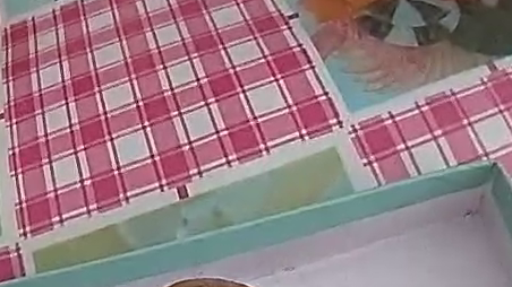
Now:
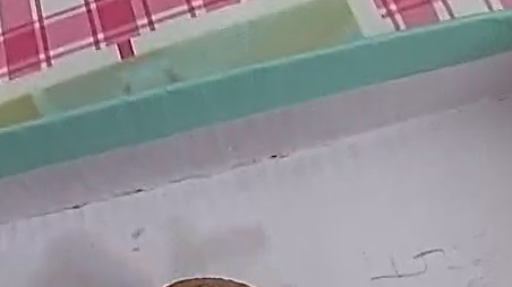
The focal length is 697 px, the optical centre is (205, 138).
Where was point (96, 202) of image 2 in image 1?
out of view
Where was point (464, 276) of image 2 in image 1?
out of view
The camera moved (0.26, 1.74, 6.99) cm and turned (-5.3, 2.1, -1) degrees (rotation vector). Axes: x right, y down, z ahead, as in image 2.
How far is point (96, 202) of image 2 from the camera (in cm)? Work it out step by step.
In image 1: out of view, so can't triangulate
Depth by eye ~ 14.8 cm
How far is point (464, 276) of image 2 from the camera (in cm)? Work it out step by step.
In image 1: out of view, so can't triangulate
Depth by eye ~ 13.0 cm
